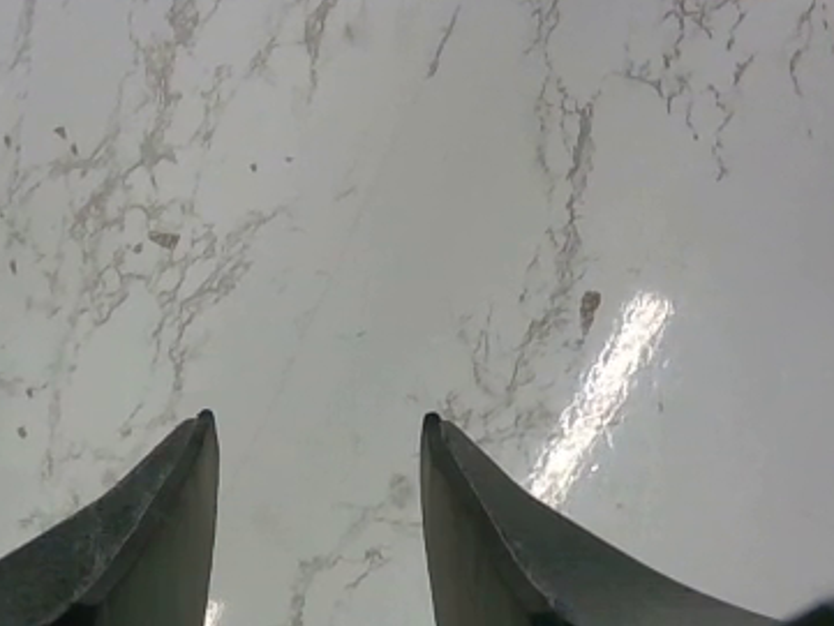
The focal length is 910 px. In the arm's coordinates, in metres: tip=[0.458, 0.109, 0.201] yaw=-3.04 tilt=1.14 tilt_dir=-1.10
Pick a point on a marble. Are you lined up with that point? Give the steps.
Marble: pixel (606, 114)
Spot straight below the gripper: (680, 444)
Offset right in the image ~ -0.017 m
Offset up in the image ~ 0.116 m
Image right, in the arm's axes = (cos(yaw), sin(yaw)) = (cos(-3.04), sin(-3.04)) = (-0.995, -0.101)
Image up, in the arm's axes = (-sin(yaw), cos(yaw)) = (0.101, -0.995)
Move = offset right * image right + offset up * image up = -0.017 * (-0.995, -0.101) + 0.116 * (0.101, -0.995) = (0.029, -0.114) m
Goal = tip + move = (0.458, 0.109) + (0.029, -0.114) = (0.487, -0.005) m
Length of the move = sqrt(0.029**2 + (-0.114)**2) = 0.118 m
Lined up (within 0.02 m)? 0.118 >= 0.02, so no
